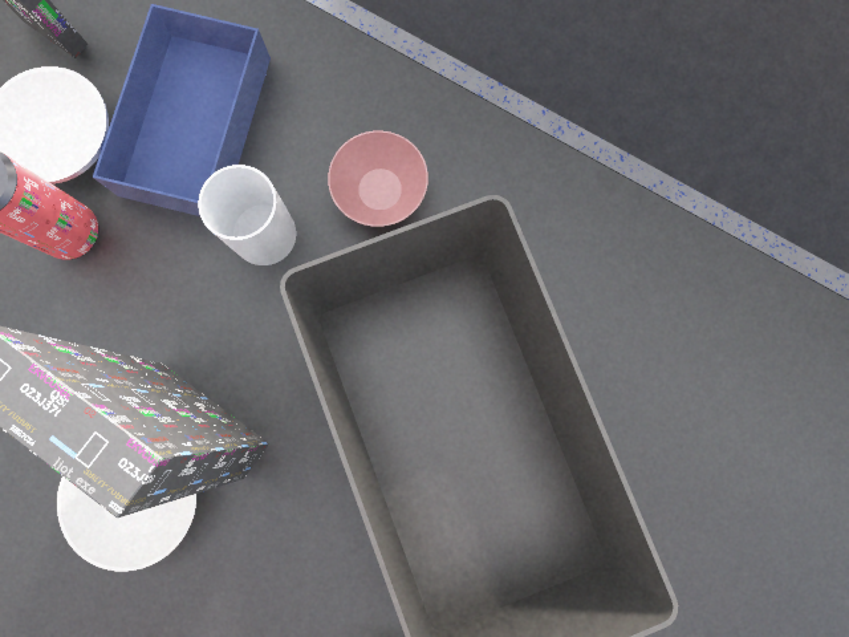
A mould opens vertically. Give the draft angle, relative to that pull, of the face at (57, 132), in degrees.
90°
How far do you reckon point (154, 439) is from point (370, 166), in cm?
34.2 cm
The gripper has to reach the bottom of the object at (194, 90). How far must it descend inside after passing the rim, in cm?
4.6 cm
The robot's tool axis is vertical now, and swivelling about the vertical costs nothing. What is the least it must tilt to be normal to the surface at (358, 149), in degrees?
54°
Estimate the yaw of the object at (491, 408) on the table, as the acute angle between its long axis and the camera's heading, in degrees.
23°
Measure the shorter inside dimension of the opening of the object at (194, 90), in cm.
9.4 cm
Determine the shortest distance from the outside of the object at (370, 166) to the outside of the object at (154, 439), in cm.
19.6 cm
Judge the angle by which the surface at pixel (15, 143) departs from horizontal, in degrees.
43°
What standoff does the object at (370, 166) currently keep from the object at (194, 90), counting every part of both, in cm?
8.9 cm
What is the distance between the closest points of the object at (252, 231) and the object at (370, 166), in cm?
4.0 cm
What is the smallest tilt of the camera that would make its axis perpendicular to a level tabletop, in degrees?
9°
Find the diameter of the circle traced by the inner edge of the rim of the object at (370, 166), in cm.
8.4 cm
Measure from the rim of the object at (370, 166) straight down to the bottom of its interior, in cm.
2.9 cm
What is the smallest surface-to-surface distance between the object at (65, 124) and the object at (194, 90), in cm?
0.9 cm
